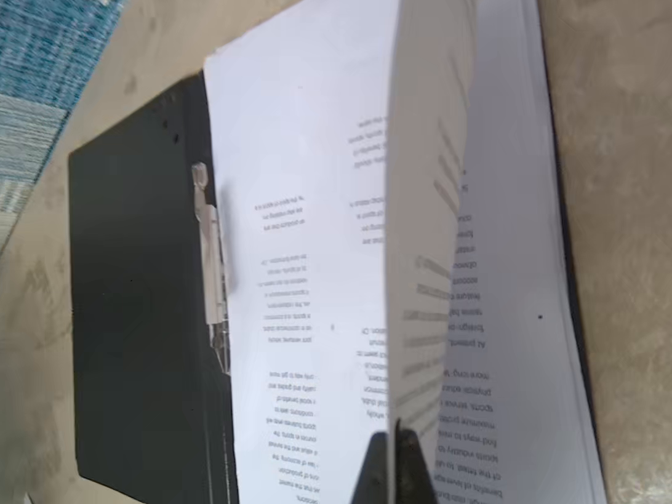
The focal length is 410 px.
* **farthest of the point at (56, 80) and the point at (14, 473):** the point at (14, 473)
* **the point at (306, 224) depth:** 24.8 cm
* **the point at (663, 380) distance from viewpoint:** 13.6 cm
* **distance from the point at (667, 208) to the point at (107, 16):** 50.6 cm
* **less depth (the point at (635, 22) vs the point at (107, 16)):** the point at (635, 22)
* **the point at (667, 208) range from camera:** 13.2 cm
